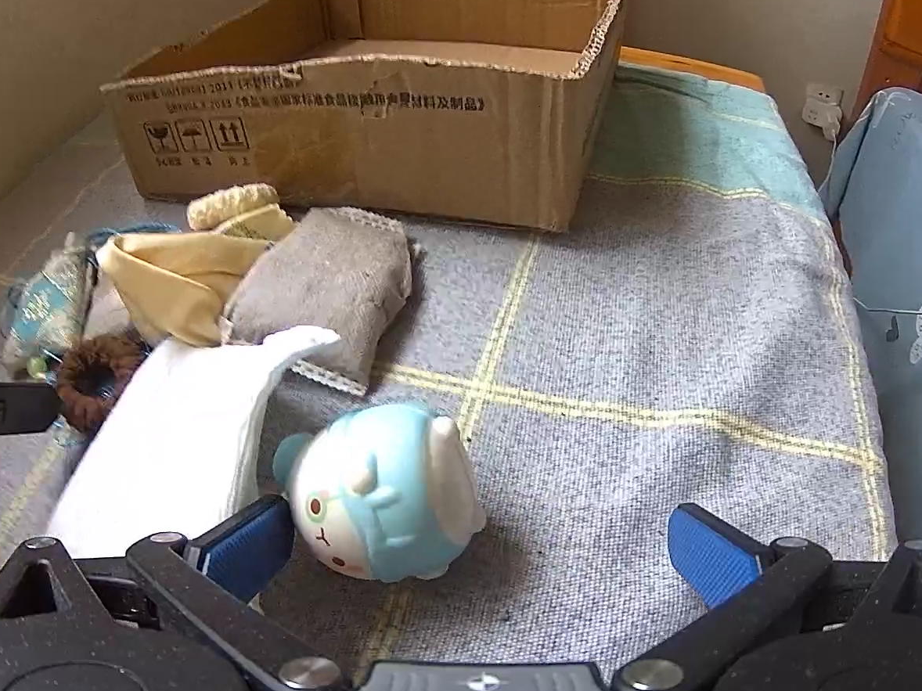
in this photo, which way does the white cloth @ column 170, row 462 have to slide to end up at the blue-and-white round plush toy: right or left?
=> right
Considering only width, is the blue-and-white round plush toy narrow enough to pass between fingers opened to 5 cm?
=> yes
